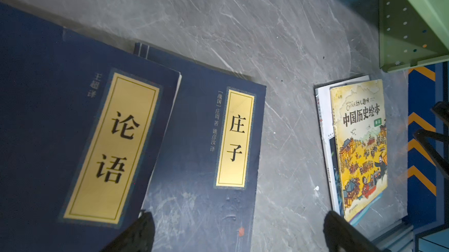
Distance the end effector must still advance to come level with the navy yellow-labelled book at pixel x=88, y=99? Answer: 47 millimeters
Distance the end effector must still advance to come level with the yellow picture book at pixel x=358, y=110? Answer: 258 millimeters
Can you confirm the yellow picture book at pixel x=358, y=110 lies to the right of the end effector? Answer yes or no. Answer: Yes
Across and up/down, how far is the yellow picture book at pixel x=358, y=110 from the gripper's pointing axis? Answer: Right by 237 millimeters, down by 47 millimeters
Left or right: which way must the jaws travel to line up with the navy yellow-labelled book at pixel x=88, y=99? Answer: Left
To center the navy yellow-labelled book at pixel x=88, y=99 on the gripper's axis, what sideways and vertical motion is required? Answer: Left by 102 millimeters, up by 50 millimeters
